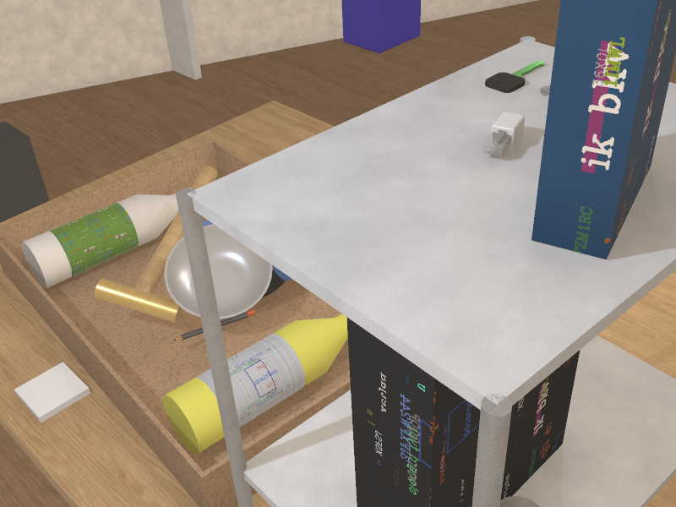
How far away from the viewer does the pencil at [223, 324] sit? Measure in millimetres. No need to be exact. Return JSON.
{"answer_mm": 1049}

Can you tell me which is farther away, pixel [568, 258] or pixel [16, 209]? Return JSON.
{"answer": "pixel [16, 209]"}

For this image, is the bowl at [228, 272] less than 2000 mm away from the camera? Return JSON.
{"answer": true}

Taking depth into account, what's the distance between the tile at [51, 391] and the pencil at [223, 324]? Measure in millimetres. No need to be exact. Return JSON.
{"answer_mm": 231}

Straight-line distance, the bowl at [228, 272] to the bottle at [257, 378]? Measure in millimetres. No need to be exact. Return JSON.
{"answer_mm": 209}

Depth of the bottle at [257, 378] from the viewer? Measure in millimetres. No need to be exact. Return JSON.
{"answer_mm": 893}

